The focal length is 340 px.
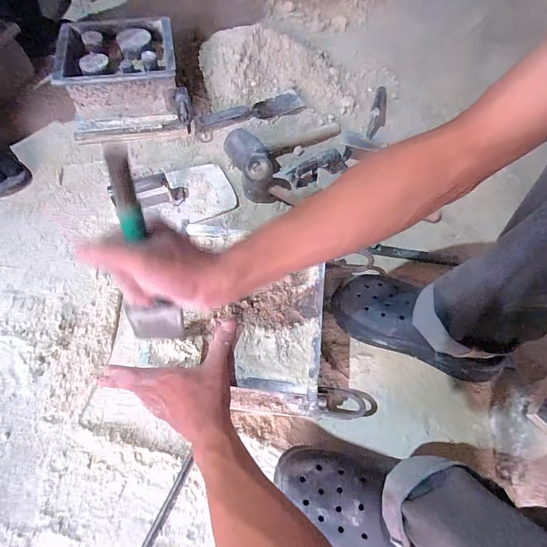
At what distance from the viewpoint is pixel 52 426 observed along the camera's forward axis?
508mm

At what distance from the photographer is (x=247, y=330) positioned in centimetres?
44.2

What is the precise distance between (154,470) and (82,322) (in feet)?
0.884

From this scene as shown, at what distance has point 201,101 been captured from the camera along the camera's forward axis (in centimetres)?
83.0

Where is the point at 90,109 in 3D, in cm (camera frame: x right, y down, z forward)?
(-39.4, -35.4, 72.6)

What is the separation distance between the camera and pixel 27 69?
0.837 m

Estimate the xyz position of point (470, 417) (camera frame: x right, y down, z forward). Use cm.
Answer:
(30.1, 22.0, 51.4)

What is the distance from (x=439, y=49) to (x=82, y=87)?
102.1cm

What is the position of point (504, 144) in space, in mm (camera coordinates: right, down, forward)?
(186, -104, 271)

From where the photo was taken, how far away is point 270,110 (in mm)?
828

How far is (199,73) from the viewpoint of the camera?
0.853 metres

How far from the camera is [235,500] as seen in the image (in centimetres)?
23.6

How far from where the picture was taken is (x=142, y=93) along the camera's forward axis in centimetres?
72.5

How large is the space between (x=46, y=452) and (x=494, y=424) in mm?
660

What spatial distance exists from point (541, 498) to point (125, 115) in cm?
98.4

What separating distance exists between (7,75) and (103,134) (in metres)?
0.241

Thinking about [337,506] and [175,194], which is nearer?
[337,506]

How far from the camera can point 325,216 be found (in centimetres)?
30.1

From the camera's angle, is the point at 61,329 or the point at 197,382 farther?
the point at 61,329

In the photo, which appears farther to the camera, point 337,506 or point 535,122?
point 337,506

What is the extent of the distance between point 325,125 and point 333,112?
64 mm

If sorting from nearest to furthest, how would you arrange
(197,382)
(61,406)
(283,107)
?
(197,382)
(61,406)
(283,107)

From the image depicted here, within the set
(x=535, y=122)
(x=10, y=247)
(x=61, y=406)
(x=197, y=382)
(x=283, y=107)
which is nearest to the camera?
(x=535, y=122)
